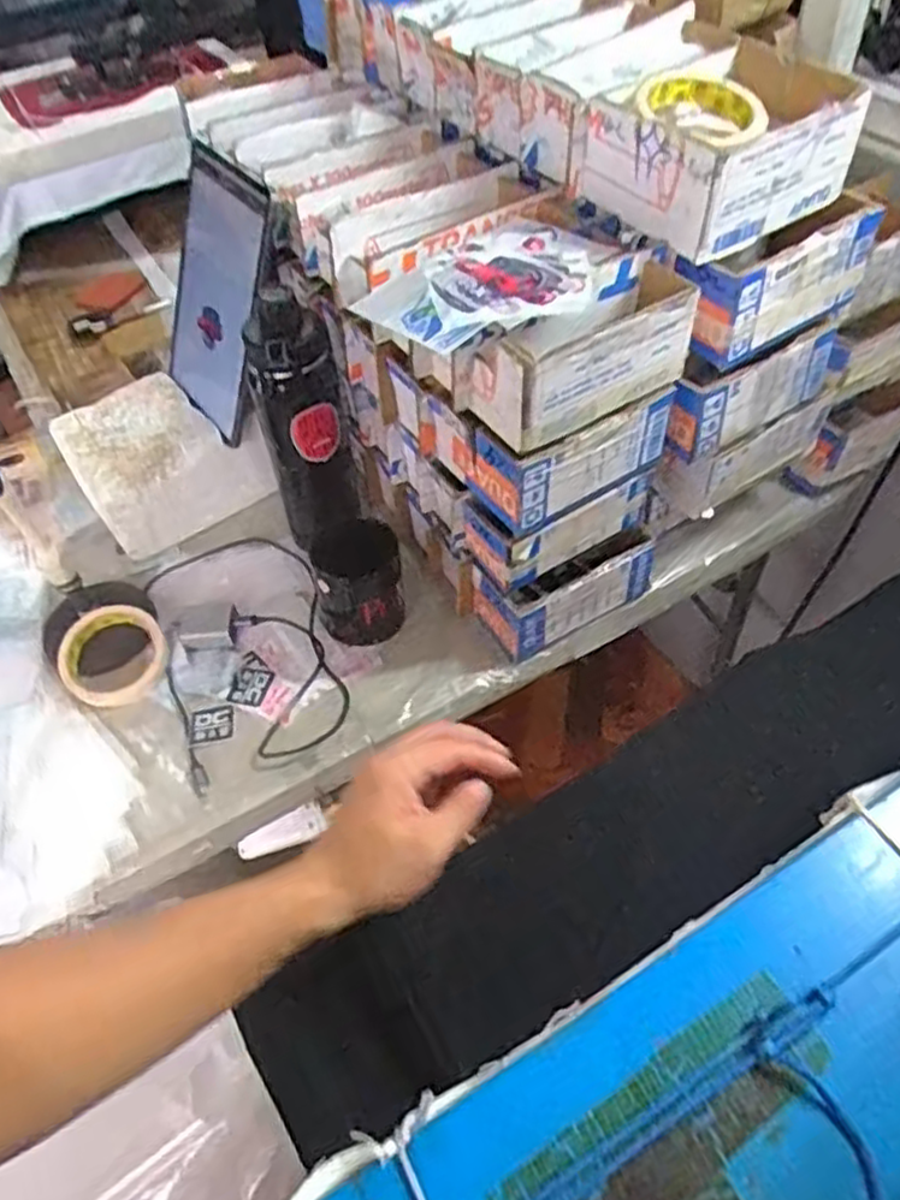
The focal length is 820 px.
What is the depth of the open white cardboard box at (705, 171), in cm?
60.8
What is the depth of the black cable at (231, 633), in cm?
79.9
